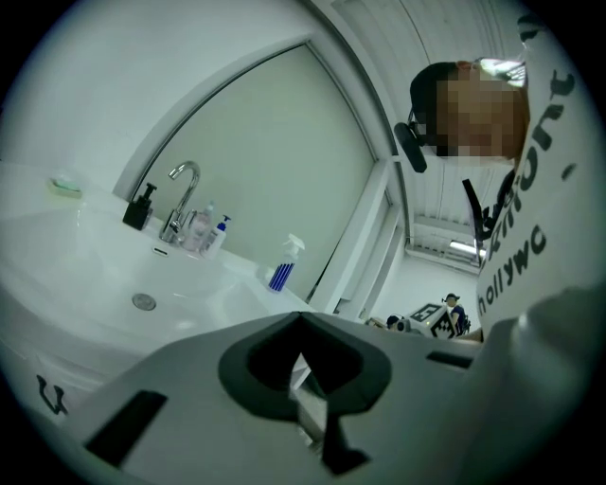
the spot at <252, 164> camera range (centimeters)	73
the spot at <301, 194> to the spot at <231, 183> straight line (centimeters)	50
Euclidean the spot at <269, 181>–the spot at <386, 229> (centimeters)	217
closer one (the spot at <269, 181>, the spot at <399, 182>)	spot at <269, 181>
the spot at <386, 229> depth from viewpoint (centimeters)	222
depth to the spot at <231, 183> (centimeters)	69
